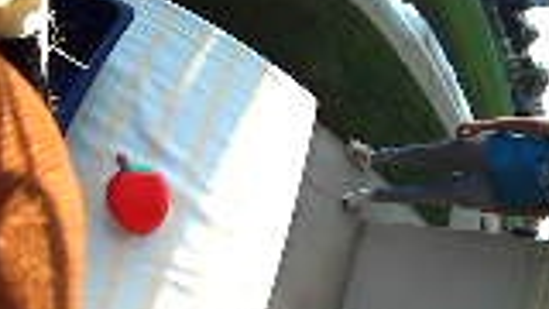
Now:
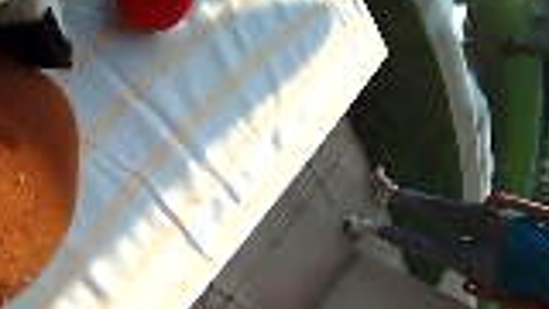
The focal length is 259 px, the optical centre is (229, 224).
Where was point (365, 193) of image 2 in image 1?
[347, 166]
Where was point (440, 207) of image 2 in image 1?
[420, 154]
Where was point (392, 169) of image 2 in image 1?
[365, 135]
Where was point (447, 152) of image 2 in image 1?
[408, 90]
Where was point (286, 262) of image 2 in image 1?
[305, 261]
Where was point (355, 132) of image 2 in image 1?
[317, 121]
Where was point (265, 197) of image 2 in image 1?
[269, 276]
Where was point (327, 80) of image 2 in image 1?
[278, 168]
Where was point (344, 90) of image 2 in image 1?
[296, 164]
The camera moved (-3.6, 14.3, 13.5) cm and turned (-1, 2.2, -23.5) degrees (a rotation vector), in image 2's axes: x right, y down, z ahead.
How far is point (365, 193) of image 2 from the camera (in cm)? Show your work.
Same point in image 1: (347, 166)
Lens distortion: too large to triangulate
Estimated depth ≈ 164.3 cm
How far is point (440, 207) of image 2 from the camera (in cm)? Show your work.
Same point in image 1: (420, 154)
Lens distortion: too large to triangulate
Estimated depth ≈ 128.0 cm
